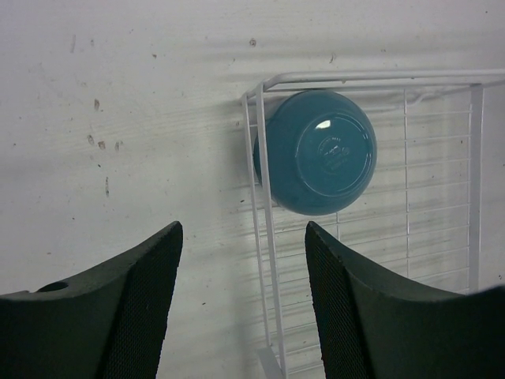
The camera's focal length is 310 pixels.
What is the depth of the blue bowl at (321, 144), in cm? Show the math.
Real span ≈ 10.5 cm
Edge pixels: (316, 90), (327, 213)
Span in pixels = √((327 − 316)² + (213 − 90)²) = 123 px
Depth = focal length × real span / span in pixels = 310 × 10.5 / 123 = 26.5 cm
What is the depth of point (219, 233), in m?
0.334
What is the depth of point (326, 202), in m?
0.263
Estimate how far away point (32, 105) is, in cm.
27.6
